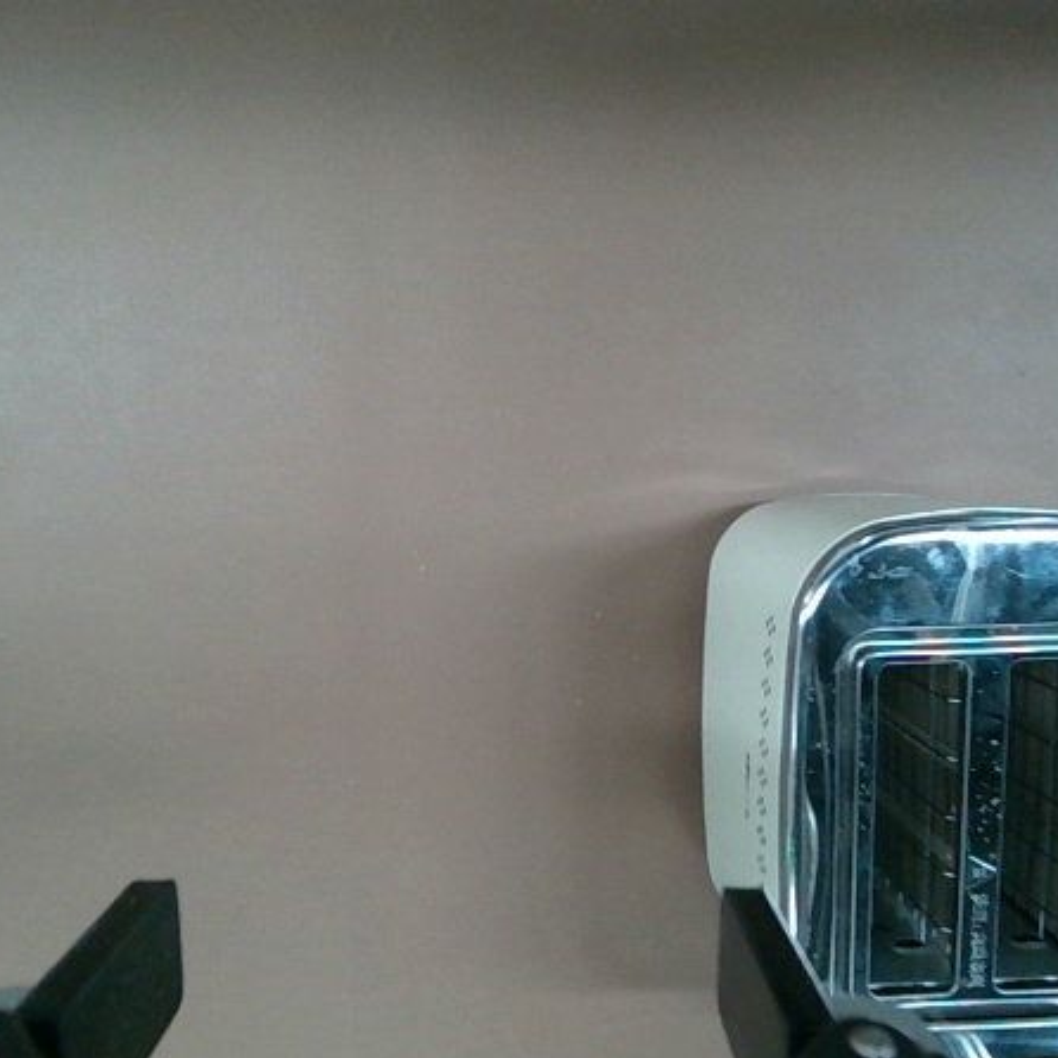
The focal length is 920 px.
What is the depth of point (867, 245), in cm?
50.7
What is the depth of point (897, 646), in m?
0.349
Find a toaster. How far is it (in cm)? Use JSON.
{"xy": [935, 682], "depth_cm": 36.9}
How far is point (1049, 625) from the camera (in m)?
0.349
